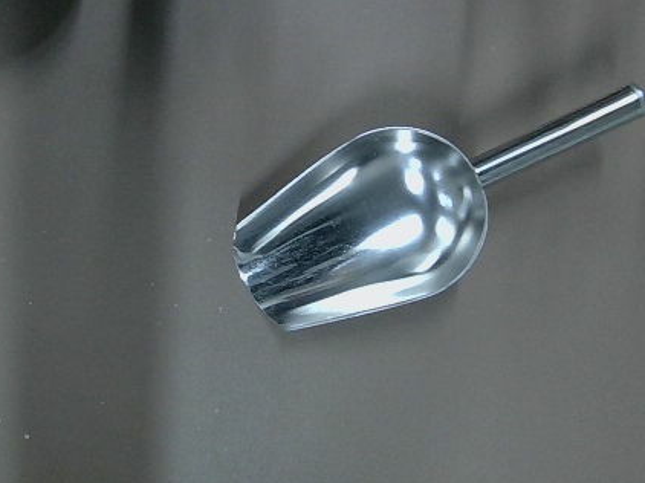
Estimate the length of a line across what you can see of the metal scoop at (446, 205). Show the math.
Physical size ≈ 8.1 cm
Opposite edges: (427, 131), (465, 273)
Size in pixels = √((465 - 427)² + (273 - 131)²) = 147 px
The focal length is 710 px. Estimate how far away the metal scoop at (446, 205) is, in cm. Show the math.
Depth = focal length · physical size / size in pixels = 710 · 8.1 / 147 = 39.1 cm
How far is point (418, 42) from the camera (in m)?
0.42
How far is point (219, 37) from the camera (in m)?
0.42
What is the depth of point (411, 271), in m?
0.41
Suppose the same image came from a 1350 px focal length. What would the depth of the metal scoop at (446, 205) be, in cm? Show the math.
Depth = focal length · physical size / size in pixels = 1350 · 8.1 / 147 = 74.4 cm
